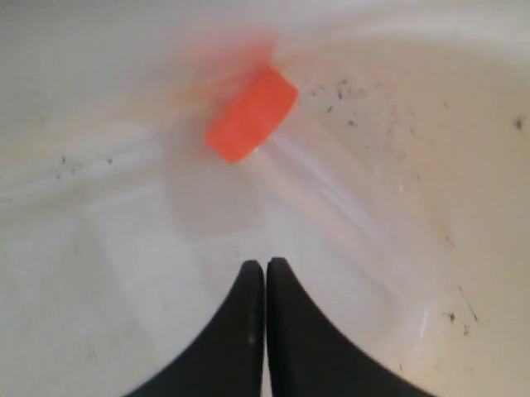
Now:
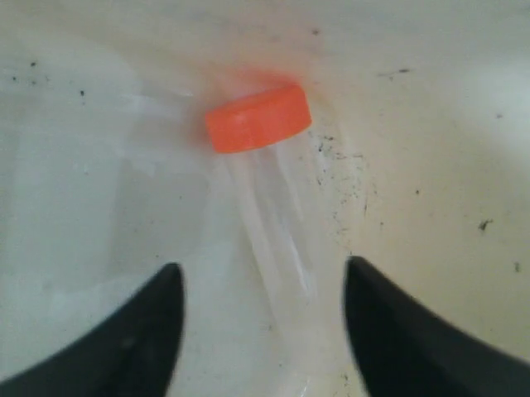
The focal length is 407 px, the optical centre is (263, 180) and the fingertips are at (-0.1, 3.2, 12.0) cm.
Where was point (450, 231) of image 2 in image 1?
[491, 135]
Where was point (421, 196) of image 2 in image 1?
[451, 108]
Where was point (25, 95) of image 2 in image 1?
[72, 184]
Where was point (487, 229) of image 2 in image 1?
[523, 126]
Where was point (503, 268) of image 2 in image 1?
out of view
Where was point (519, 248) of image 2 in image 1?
out of view
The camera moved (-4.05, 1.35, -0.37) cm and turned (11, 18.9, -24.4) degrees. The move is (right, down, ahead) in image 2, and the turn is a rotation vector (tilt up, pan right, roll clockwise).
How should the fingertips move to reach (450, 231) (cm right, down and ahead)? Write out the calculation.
Match in image 1: (491, 135)
Lens distortion: small
Without the rotation = (491, 135) rotated by (-11, -18.9, 24.4) degrees = (325, 274)
Shift in x = 325 - 450 = -125 px
Pixels from centre = 325 - 263 = 62 px
Depth = (focal length * move right - pixels from centre * move ahead) / shift = (407 * (-4.05) - 62 * (-0.37)) / (-125) = (-1648.35 - (-22.94)) / (-125) = -1625.41 / (-125) = 13.0 cm
Right of the camera = (x - centre x) * depth / focal length = (450 - 263) * 13.0 / 407 = 6.0 cm
Down from the camera = (y - centre y) * depth / focal length = (231 - 180) * 13.0 / 407 = 1.6 cm
From the fingertips = (right, down, depth) - fingertips = (6.0, 1.6, 13.0) - (-0.1, 3.2, 12.0) = (6.1, -1.6, 1.0) cm
Between the fingers? no
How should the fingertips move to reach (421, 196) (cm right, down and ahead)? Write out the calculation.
Match in image 1: (451, 108)
Lens distortion: small
Without the rotation = (451, 108) rotated by (-11, -18.9, 24.4) degrees = (304, 238)
Shift in x = 304 - 421 = -117 px
Pixels from centre = 304 - 263 = 41 px
Depth = (focal length * move right - pixels from centre * move ahead) / shift = (407 * (-4.05) - 41 * (-0.37)) / (-117) = (-1648.35 - (-15.17)) / (-117) = -1633.18 / (-117) = 14.0 cm
Right of the camera = (x - centre x) * depth / focal length = (421 - 263) * 14.0 / 407 = 5.4 cm
Down from the camera = (y - centre y) * depth / focal length = (196 - 180) * 14.0 / 407 = 0.6 cm
From the fingertips = (right, down, depth) - fingertips = (5.4, 0.6, 14.0) - (-0.1, 3.2, 12.0) = (5.5, -2.6, 2.0) cm
Between the fingers? no
